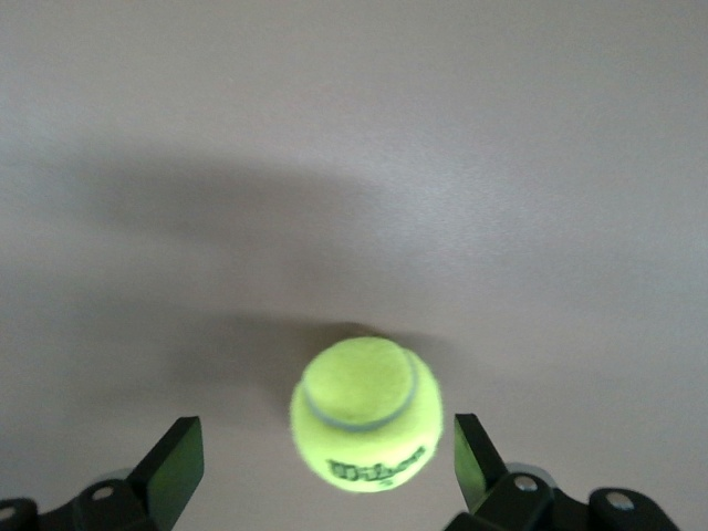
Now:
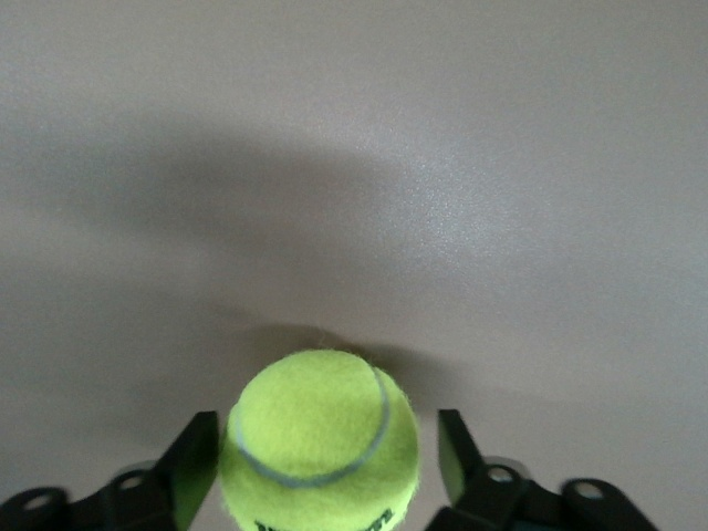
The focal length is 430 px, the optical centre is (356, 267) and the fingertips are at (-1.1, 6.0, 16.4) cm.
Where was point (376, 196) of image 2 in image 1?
[377, 209]
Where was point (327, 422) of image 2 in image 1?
[375, 385]
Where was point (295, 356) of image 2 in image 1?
[344, 343]
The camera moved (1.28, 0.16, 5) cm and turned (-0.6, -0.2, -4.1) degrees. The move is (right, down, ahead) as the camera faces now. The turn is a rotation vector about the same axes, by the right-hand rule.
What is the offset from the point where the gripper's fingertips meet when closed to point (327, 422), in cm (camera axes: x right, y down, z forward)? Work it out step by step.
Match in image 1: (375, 385)
Lens distortion: small
With the camera's turn undone = (375, 385) rotated by (0.6, 0.2, 4.1) degrees = (368, 381)
Disparity in x = 368 - 327 = 41 px
Pixels from centre = 368 - 356 = 12 px
Depth = (focal length * move right - pixels from centre * move ahead) / disparity = (430 * 1.28 - 12 * 5) / 41 = (550.4 - 60) / 41 = 490.4 / 41 = 12.0 cm
Right of the camera = (x - centre x) * depth / focal length = (327 - 356) * 12.0 / 430 = -0.8 cm
Down from the camera = (y - centre y) * depth / focal length = (422 - 267) * 12.0 / 430 = 4.3 cm
Offset = (right, down, depth) - fingertips = (-0.8, 4.3, 12.0) - (-1.1, 6.0, 16.4) = (0.3, -1.7, -4.4) cm
Between the fingers? no
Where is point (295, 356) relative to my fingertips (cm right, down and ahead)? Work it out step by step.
Match in image 1: (344, 343)
Lens distortion: small
With the camera's turn undone = (344, 343) rotated by (0.6, 0.2, 4.1) degrees = (340, 337)
Disparity in x = 340 - 295 = 45 px
Pixels from centre = 340 - 356 = -16 px
Depth = (focal length * move right - pixels from centre * move ahead) / disparity = (430 * 1.28 - (-16) * 5) / 45 = (550.4 - (-80)) / 45 = 630.4 / 45 = 14.0 cm
Right of the camera = (x - centre x) * depth / focal length = (295 - 356) * 14.0 / 430 = -2.0 cm
Down from the camera = (y - centre y) * depth / focal length = (356 - 267) * 14.0 / 430 = 2.9 cm
Offset = (right, down, depth) - fingertips = (-2.0, 2.9, 14.0) - (-1.1, 6.0, 16.4) = (-0.9, -3.1, -2.4) cm
Between the fingers? no
